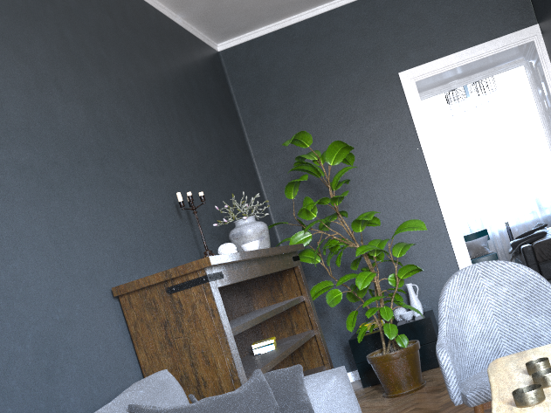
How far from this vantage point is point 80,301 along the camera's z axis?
307 cm

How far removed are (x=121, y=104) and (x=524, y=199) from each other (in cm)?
747

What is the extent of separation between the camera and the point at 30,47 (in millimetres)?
3412

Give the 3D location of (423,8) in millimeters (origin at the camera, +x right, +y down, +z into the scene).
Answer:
(1185, -1573, 6231)

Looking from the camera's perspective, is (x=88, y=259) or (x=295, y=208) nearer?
(x=88, y=259)

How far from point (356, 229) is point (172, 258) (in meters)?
1.56

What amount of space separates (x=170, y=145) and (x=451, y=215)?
250 cm

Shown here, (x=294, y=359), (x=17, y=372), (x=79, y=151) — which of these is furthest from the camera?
(x=294, y=359)

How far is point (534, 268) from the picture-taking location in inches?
300

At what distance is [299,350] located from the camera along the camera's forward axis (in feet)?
16.4

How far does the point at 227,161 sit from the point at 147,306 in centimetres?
259

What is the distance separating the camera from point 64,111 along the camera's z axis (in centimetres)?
351

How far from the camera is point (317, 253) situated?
5.50m

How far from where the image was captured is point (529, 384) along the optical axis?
1898mm

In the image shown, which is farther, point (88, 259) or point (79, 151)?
point (79, 151)

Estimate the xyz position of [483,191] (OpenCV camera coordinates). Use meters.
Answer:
(2.86, -0.21, 10.51)

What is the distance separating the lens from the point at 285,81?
6.49m

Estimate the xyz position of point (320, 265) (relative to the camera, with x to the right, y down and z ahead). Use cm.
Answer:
(37, 49, 639)

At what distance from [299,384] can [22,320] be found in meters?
0.98

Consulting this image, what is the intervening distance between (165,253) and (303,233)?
58.6 inches

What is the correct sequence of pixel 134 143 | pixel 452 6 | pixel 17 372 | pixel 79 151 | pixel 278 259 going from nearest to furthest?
pixel 17 372 → pixel 79 151 → pixel 134 143 → pixel 278 259 → pixel 452 6

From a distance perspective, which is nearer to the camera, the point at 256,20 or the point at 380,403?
the point at 380,403

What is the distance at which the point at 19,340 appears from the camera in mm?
2608
